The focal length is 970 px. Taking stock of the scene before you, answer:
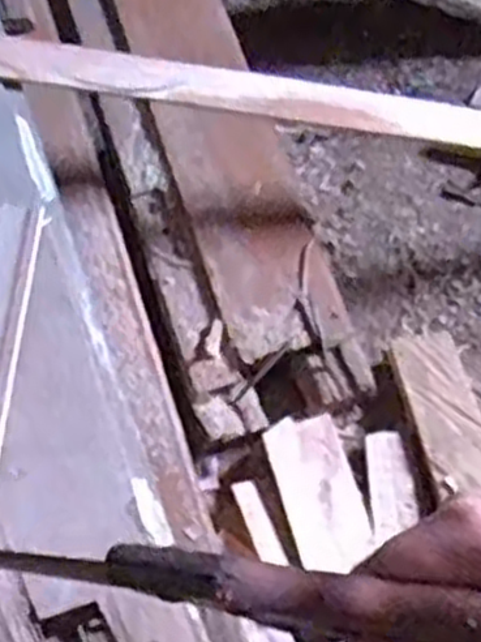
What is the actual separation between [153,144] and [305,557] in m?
0.35

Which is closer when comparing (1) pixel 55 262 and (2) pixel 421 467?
(1) pixel 55 262

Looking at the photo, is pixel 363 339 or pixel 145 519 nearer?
pixel 145 519

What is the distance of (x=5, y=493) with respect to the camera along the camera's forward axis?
1.806 feet

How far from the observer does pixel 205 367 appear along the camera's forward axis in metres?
0.73

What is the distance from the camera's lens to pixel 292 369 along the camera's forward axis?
29.04 inches

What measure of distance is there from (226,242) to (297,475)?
0.19 meters

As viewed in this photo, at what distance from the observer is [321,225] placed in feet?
2.79

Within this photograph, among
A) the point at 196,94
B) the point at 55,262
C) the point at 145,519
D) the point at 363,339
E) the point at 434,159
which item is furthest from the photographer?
the point at 434,159

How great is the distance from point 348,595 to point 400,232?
52.2 centimetres

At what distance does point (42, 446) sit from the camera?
56.9 centimetres

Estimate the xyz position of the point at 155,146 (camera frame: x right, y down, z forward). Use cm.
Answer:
(-7.0, -14.4, 79.0)

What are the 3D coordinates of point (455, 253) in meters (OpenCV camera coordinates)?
(0.184, -0.058, 0.830)

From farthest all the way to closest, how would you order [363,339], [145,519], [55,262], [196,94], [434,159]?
[434,159], [363,339], [196,94], [55,262], [145,519]

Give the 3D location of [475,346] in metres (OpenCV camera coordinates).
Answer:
(0.188, 0.020, 0.784)

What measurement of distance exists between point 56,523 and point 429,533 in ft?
0.80

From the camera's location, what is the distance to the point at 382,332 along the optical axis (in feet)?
2.60

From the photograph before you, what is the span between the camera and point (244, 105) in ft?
2.25

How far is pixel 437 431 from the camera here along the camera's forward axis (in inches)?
28.06

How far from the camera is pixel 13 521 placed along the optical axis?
0.54m

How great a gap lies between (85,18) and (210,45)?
0.12 metres

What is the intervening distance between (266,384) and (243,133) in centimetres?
21.0

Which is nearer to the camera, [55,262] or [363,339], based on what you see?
[55,262]
